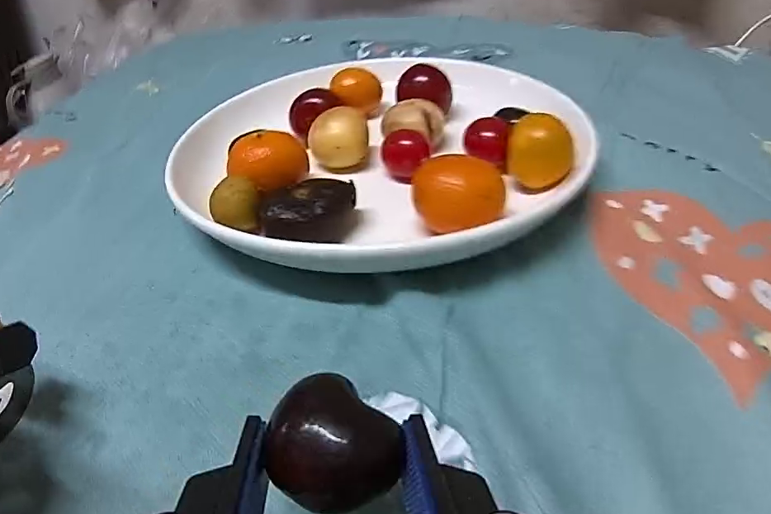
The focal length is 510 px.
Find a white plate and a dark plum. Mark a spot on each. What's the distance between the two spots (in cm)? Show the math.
White plate: at (214, 226), depth ≈ 22.4 cm
Dark plum: at (333, 455), depth ≈ 10.3 cm
Offset in the image plane ≈ 8.6 cm
Depth offset = 22.4 - 10.3 = 12.1 cm
Distance = √(offset in the image plane² + depth offset²) = √(8.6² + 12.1²) = 14.8 cm
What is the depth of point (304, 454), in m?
0.104
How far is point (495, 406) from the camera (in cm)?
17.3
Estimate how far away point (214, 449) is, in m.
0.179
